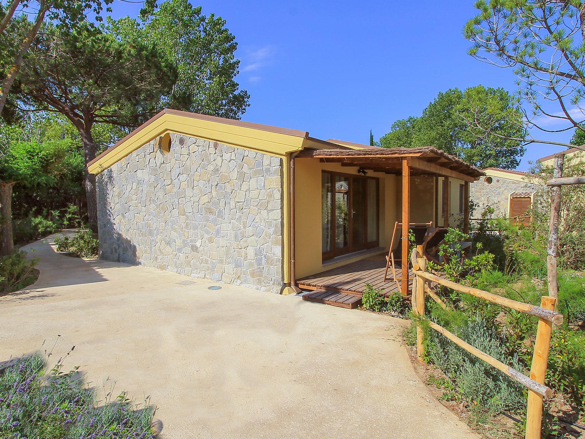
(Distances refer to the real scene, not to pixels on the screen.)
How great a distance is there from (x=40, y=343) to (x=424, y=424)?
4.50 m

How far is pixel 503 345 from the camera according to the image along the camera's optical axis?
3848 millimetres

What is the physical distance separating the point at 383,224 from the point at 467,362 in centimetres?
792

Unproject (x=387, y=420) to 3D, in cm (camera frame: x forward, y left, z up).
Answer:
(319, -78, -164)

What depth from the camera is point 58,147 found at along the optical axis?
1233 centimetres

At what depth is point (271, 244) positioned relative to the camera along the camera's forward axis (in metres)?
7.31

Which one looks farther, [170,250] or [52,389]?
[170,250]

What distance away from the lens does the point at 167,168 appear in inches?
365

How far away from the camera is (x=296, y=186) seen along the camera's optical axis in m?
7.40

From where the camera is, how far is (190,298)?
23.4 ft

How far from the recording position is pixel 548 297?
2.56 metres

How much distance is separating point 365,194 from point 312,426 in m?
7.75

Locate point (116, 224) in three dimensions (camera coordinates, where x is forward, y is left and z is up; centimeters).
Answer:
(1102, 490, -13)

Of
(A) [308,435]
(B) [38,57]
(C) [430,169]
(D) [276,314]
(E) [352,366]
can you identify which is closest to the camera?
(A) [308,435]

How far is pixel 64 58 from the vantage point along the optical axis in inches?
505

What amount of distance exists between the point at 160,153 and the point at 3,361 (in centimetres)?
603

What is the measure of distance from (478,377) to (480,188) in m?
23.9

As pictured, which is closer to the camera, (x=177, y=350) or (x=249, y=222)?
(x=177, y=350)

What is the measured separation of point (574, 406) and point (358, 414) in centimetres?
183

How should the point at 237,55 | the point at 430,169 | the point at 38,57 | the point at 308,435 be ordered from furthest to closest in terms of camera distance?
1. the point at 237,55
2. the point at 38,57
3. the point at 430,169
4. the point at 308,435

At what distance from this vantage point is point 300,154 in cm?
697

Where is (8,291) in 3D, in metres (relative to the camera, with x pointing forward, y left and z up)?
(7.85, 5.65, -1.43)

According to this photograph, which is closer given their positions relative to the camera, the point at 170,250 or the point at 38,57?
the point at 170,250
